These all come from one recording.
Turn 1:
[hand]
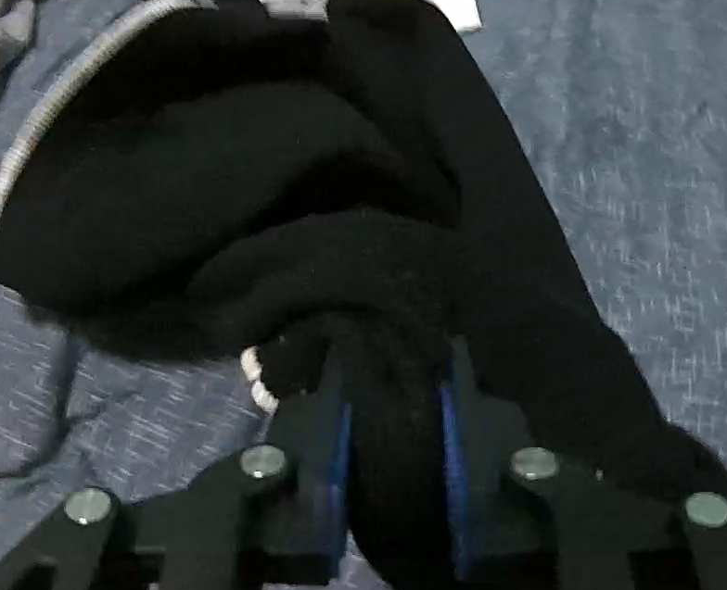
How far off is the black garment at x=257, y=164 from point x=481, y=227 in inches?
3.6

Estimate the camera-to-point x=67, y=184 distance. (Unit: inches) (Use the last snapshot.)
8.7

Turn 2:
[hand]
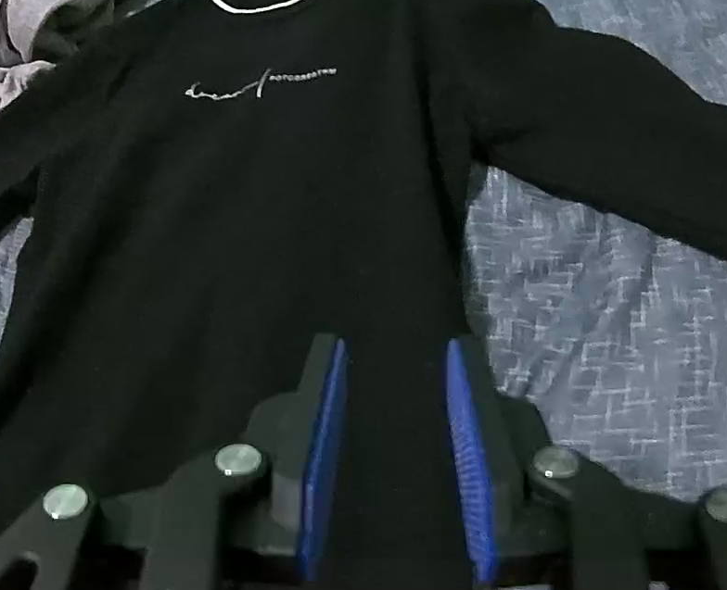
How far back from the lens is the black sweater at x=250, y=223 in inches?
13.8

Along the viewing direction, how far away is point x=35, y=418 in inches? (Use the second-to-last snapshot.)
9.7

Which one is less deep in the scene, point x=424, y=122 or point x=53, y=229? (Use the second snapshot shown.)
point x=424, y=122

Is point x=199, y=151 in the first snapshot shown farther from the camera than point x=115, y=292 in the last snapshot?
no

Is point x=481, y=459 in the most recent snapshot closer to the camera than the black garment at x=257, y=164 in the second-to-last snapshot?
yes

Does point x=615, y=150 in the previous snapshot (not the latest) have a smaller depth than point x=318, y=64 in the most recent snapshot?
yes

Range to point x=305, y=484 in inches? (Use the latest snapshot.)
3.1

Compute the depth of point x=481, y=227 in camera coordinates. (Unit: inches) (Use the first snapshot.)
8.7

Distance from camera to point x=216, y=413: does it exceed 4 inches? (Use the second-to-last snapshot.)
yes

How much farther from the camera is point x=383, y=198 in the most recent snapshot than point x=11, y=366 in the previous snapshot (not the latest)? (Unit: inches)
2.5

